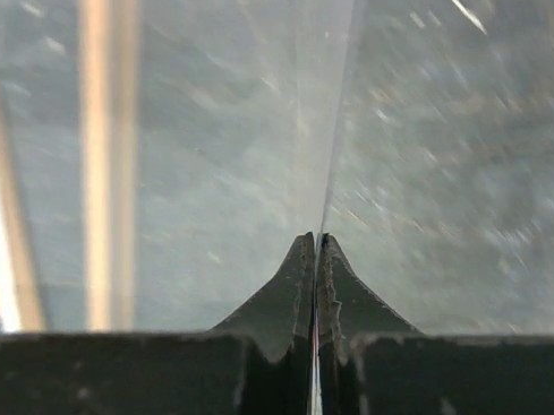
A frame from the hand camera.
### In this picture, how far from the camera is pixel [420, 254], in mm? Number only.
239

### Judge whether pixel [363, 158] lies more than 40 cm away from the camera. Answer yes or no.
No.

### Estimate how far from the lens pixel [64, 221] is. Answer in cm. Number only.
33.9

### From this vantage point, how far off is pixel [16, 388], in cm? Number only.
3.3

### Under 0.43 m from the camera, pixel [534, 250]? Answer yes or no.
Yes.

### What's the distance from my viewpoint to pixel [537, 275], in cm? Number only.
21.7

